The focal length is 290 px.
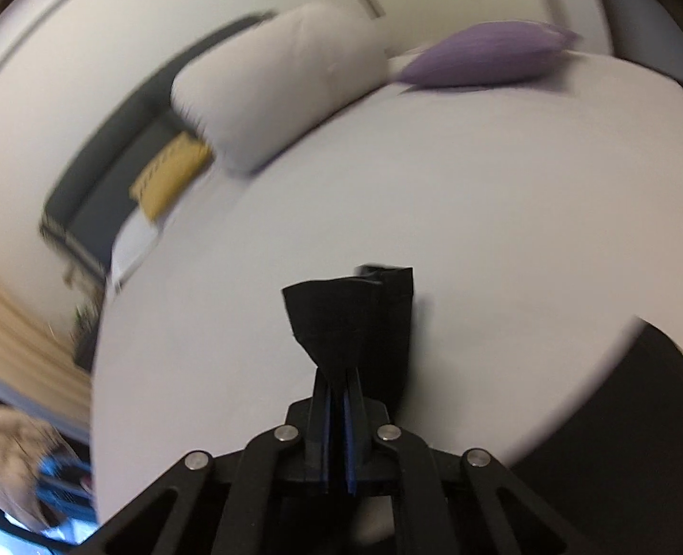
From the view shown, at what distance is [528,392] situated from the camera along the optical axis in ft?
0.553

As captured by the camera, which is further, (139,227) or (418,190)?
(139,227)

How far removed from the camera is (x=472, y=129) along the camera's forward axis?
0.392 meters

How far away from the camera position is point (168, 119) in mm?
1420

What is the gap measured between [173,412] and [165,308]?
29.1cm

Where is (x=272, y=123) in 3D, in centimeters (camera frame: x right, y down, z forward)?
(-18.8, -43.4, 72.4)

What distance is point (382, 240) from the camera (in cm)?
33.8

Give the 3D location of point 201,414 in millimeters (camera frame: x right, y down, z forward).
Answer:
(-178, 171, 312)

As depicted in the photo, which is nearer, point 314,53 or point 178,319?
point 178,319

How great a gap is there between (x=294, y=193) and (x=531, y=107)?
0.464 m

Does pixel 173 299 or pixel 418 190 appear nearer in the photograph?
pixel 418 190

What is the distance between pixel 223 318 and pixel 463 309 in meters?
0.331

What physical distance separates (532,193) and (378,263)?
0.197 meters

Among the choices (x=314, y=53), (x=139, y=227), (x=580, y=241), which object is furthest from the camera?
(x=139, y=227)

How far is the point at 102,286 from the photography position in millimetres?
1450

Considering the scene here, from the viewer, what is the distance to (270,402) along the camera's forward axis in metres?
0.275

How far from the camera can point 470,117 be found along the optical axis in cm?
42.0

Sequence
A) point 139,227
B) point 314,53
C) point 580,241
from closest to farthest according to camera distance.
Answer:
point 580,241, point 314,53, point 139,227

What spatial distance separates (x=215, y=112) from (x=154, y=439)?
0.772 meters

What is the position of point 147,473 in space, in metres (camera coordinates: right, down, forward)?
(-0.290, 0.287, 0.292)

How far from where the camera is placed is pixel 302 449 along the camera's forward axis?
75mm

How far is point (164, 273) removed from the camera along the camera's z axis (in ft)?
2.274

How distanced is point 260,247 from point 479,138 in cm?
38.8
